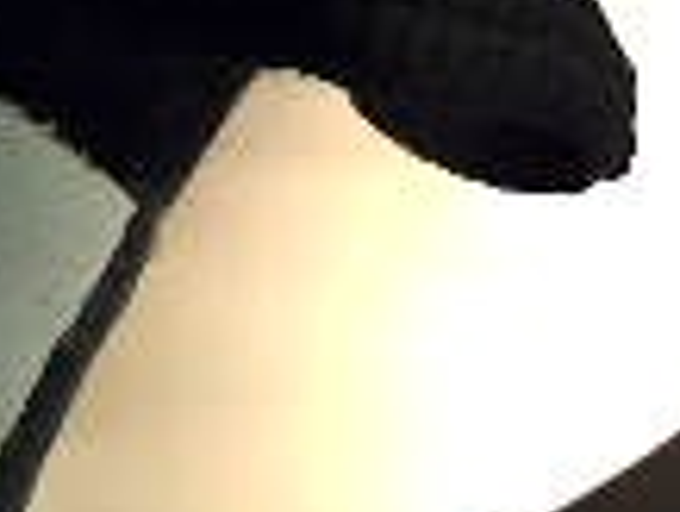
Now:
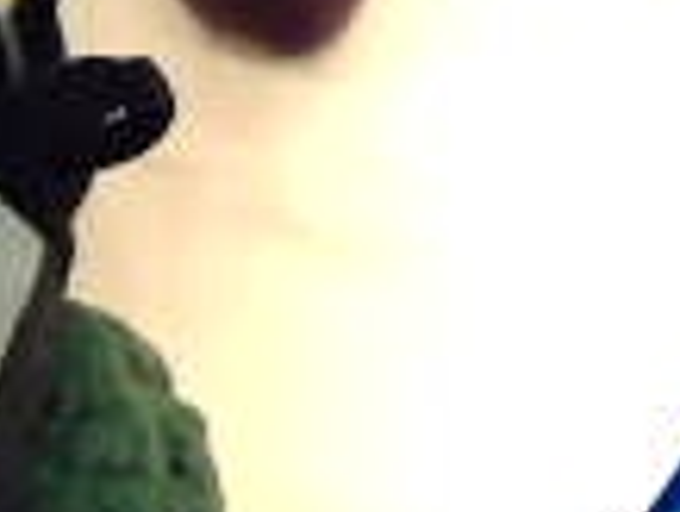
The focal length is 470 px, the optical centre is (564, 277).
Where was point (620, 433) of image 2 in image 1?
out of view
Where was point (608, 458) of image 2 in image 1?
out of view
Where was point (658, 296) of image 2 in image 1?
out of view
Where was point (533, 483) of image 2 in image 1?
out of view
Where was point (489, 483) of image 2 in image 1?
out of view
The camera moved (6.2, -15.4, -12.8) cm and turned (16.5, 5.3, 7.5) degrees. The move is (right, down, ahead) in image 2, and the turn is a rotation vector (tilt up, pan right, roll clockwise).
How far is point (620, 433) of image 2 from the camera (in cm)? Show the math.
In image 1: out of view, so can't triangulate
Depth by eye ≈ 31.9 cm
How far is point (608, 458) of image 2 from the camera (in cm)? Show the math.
In image 1: out of view, so can't triangulate
Depth by eye ≈ 31.2 cm
